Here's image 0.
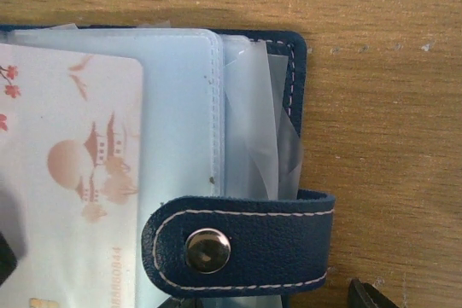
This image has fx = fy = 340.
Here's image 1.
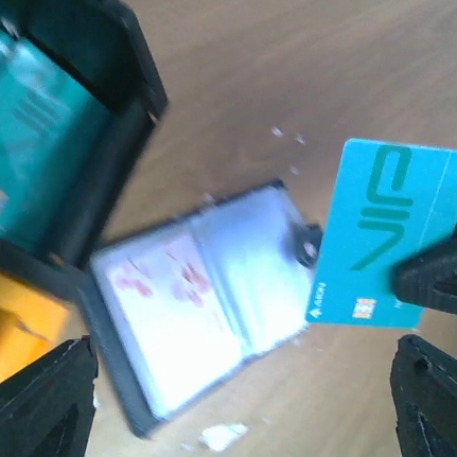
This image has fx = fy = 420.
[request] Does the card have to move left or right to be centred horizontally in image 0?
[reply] right
